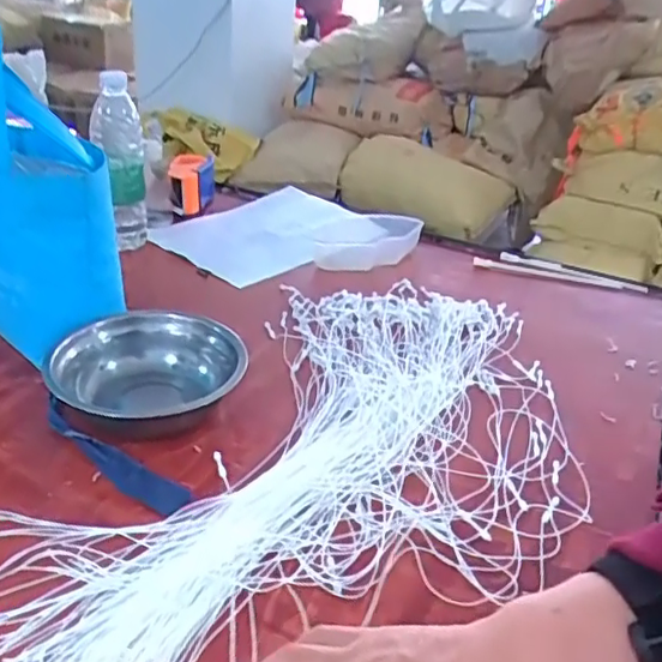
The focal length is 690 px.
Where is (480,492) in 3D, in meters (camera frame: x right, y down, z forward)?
(0.114, 0.123, 0.528)

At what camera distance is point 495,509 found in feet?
1.700

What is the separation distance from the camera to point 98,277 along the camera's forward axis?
62.5 cm

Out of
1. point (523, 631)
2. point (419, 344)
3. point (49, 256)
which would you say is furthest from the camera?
point (419, 344)

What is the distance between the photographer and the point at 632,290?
89.2 centimetres

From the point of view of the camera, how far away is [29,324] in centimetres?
63.2

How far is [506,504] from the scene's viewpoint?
0.527 m

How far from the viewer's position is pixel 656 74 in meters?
2.284

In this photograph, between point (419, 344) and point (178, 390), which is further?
point (419, 344)

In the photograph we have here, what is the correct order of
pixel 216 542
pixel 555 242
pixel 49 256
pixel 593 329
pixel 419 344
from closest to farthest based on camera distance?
pixel 216 542 → pixel 49 256 → pixel 419 344 → pixel 593 329 → pixel 555 242

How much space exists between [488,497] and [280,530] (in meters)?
0.166

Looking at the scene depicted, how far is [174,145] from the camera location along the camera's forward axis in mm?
2790

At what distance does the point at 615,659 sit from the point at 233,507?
0.855 feet

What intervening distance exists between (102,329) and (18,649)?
286 millimetres

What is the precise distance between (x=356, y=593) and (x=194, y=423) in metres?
0.210

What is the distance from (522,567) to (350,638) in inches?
6.34

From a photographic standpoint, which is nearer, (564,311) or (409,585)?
(409,585)

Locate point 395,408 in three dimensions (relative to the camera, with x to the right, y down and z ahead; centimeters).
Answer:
(5.6, 6.7, 60.2)

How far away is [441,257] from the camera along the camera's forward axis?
95.5 centimetres

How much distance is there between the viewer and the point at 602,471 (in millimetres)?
569

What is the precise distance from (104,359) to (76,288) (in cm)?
7.1

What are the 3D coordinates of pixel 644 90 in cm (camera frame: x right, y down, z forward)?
(107.8, -82.7, 237.2)

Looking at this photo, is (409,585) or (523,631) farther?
(409,585)
